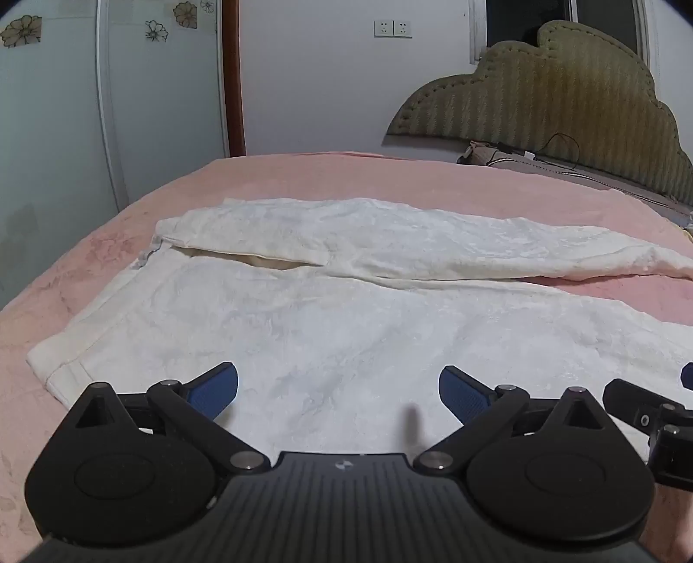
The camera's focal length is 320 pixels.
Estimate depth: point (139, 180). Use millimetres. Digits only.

867

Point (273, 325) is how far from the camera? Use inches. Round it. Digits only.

9

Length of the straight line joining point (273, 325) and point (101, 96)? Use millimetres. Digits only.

917

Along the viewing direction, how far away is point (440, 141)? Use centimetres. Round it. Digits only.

134

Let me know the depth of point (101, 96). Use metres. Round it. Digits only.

0.58

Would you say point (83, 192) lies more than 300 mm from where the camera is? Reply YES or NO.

YES

